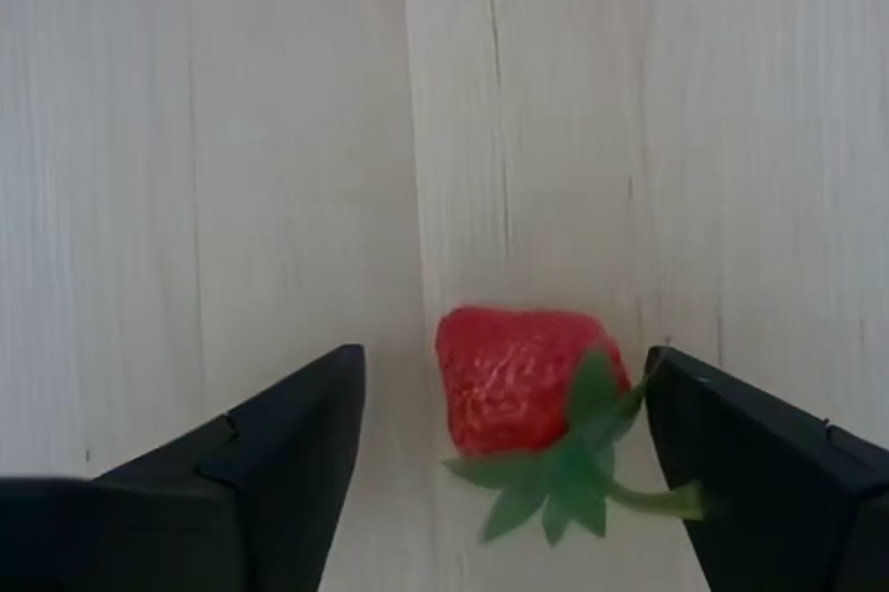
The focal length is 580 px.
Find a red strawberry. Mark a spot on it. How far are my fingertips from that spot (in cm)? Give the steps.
Where the fingertips would meet: pixel (505, 376), depth ~ 11.0 cm
Red strawberry: pixel (511, 351), depth ~ 9.7 cm
Ahead = object depth - fingertip depth = 9.7 - 11.0 = -1.3 cm
Right of the fingertips ~ 0.0 cm
Down from the fingertips ~ -0.6 cm
Total distance = sqrt(ahead**2 + right**2 + down**2) = sqrt((-1.3)**2 + 0.0**2 + (-0.6)**2) = 1.4 cm
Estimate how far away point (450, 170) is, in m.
0.122
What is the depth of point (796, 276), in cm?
11.9
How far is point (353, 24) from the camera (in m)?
0.125
